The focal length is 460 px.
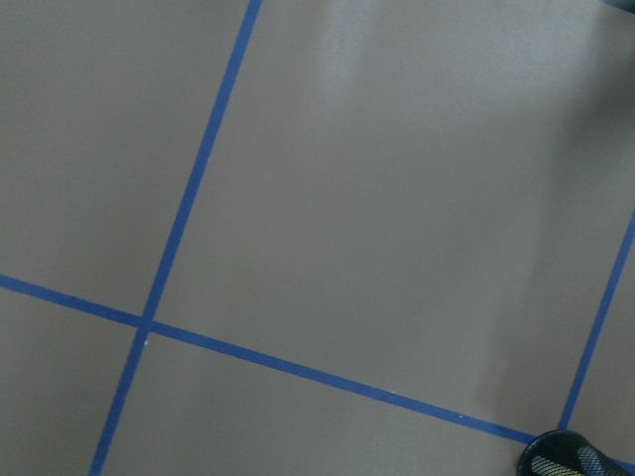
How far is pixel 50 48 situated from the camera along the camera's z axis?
0.369 metres

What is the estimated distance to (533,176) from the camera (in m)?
0.420

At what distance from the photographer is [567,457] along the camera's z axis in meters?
0.414

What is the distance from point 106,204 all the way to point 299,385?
226 millimetres

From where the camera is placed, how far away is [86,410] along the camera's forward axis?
0.392 metres

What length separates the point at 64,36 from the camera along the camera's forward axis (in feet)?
1.212

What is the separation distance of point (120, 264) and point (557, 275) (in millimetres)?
391

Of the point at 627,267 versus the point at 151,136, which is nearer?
the point at 151,136

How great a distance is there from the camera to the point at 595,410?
44.4 centimetres

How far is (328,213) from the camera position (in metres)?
0.402

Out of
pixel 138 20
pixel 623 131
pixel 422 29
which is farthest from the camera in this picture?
pixel 623 131

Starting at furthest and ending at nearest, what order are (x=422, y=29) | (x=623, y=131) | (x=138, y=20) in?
1. (x=623, y=131)
2. (x=422, y=29)
3. (x=138, y=20)

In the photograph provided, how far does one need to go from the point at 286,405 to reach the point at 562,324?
0.879 ft

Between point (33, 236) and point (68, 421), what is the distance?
0.160m

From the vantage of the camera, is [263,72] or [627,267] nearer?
[263,72]

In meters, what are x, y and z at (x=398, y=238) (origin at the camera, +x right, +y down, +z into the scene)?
(0.072, -0.001, 0.411)

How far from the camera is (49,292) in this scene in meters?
0.382

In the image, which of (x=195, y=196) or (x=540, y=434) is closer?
(x=195, y=196)

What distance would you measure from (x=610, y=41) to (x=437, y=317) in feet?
0.981

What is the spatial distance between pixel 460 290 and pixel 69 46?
15.39 inches

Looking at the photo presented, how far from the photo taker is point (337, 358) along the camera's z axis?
1.353ft

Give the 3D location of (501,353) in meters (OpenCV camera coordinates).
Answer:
(0.171, 0.106, 0.429)

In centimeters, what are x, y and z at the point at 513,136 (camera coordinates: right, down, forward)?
(17.7, -9.4, 41.6)
